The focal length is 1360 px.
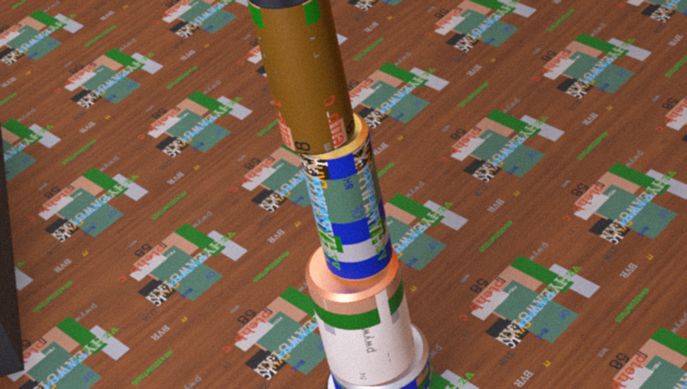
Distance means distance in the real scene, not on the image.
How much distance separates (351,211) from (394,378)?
18.7 cm

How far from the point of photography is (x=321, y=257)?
1077 millimetres

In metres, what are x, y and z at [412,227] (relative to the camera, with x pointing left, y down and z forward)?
(-0.068, 0.032, 1.345)

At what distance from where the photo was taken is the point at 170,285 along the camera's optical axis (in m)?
1.341

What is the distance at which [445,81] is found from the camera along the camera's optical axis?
1.506 m

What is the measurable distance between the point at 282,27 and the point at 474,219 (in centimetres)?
50.5

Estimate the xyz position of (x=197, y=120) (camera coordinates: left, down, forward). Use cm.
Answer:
(16.4, -8.3, 152.9)

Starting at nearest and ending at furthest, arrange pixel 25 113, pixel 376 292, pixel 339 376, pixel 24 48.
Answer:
1. pixel 376 292
2. pixel 339 376
3. pixel 25 113
4. pixel 24 48

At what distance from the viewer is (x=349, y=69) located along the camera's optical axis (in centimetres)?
155.1

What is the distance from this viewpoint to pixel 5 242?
4.550 ft

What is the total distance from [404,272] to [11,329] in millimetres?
376

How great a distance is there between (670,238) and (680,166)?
0.101 m

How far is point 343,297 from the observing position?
1043 millimetres

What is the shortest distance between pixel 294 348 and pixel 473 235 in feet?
0.692

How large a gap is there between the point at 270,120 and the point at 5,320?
390 millimetres

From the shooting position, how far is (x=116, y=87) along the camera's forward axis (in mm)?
1600

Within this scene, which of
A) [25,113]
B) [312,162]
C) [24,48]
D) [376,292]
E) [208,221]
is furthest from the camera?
[24,48]

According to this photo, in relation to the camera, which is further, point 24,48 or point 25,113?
point 24,48

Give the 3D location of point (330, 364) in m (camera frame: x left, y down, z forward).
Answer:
(0.010, 0.140, 1.120)

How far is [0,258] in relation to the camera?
4.382 ft

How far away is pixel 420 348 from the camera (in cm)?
113.6

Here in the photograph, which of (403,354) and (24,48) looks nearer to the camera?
(403,354)

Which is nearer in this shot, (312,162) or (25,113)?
(312,162)
